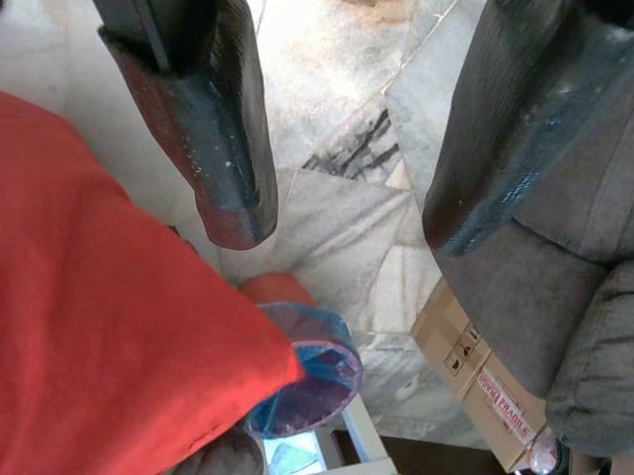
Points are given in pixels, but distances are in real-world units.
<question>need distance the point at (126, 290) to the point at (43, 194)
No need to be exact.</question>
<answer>Roughly 6 inches</answer>
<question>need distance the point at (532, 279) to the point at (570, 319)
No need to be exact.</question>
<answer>Roughly 3 inches</answer>
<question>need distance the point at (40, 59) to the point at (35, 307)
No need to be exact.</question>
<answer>Roughly 20 inches</answer>
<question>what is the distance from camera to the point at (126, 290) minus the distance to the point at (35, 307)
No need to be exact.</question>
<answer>Roughly 2 inches</answer>
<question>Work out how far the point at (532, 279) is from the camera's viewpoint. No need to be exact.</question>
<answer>Roughly 25 inches</answer>
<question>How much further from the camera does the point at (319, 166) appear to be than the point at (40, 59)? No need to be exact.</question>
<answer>Roughly 9 inches</answer>
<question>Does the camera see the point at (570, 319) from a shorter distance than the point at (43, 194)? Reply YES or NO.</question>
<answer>NO</answer>
